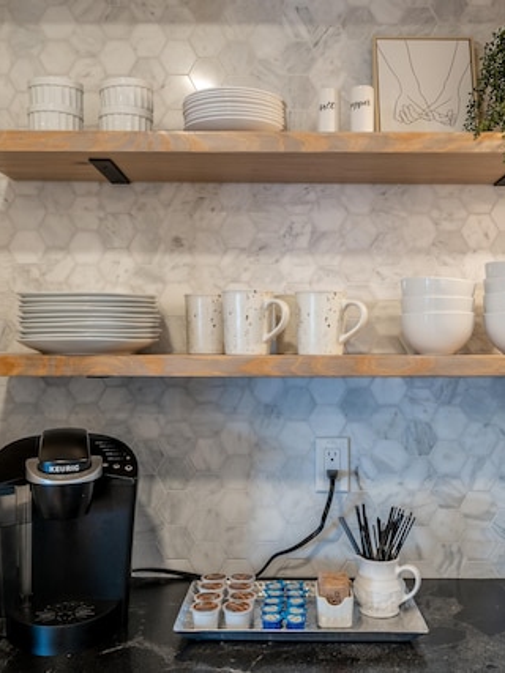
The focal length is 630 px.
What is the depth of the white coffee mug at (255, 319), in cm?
116.0
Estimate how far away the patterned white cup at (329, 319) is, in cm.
116.7
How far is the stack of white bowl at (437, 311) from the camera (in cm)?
116.8
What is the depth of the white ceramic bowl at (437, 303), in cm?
116.4
